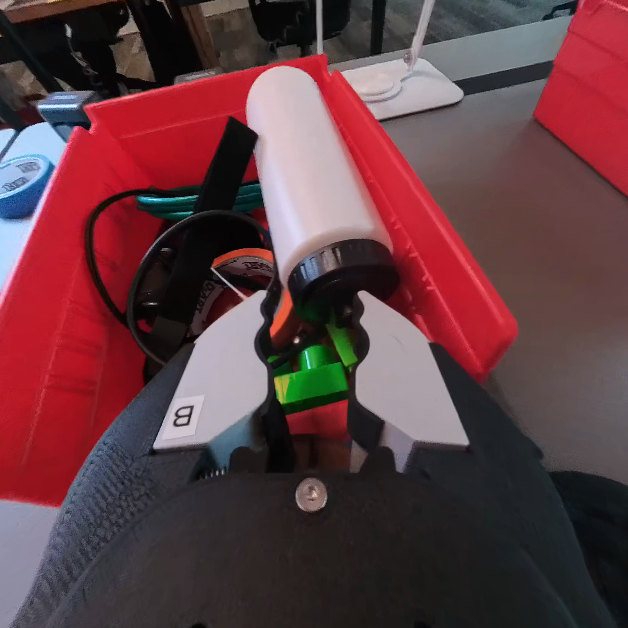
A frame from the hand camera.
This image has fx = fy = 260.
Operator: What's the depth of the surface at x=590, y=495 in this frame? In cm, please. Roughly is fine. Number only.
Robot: 14
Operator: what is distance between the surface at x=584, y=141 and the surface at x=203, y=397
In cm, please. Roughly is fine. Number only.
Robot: 43
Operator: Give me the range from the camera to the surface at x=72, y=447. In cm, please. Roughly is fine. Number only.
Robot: 13
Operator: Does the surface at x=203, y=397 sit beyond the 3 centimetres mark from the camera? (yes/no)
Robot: Yes
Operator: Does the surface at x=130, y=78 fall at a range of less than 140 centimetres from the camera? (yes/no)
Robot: No
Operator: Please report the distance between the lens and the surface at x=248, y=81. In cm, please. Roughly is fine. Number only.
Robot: 23
